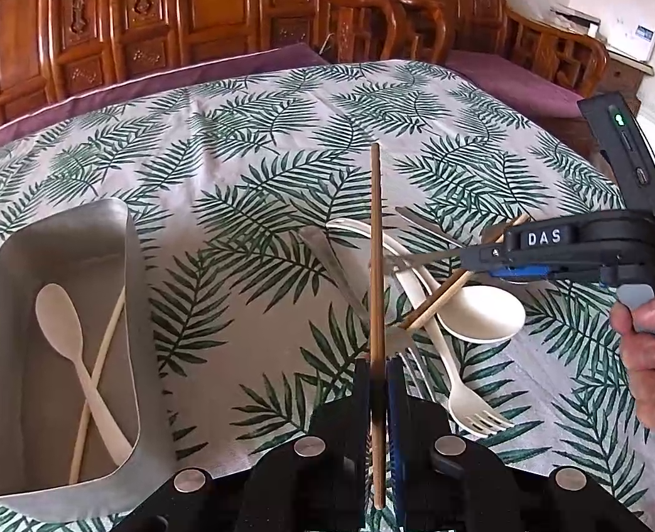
So how far away from us is the spot at pixel (356,87) in this picture, in mm? Just the number. 568
How far does the spot at pixel (620,59) sit from the spot at pixel (229,233), in mm? Just the number. 1647
What's the depth of the spot at pixel (620,59) in this frame, in mm? Just the number. 1052
Please compute the straight-line distance between the spot at pixel (210,359) and the spot at pixel (374,530). Answer in mm. Just the number. 138
What's the depth to the spot at pixel (374,530), in mm? Just the number. 158
Guess how far the spot at pixel (210,359) is from the lens. Answer in mm. Just the number. 229
Depth-wise, the spot at pixel (89,428) or the spot at pixel (54,231): which comes first? spot at pixel (89,428)
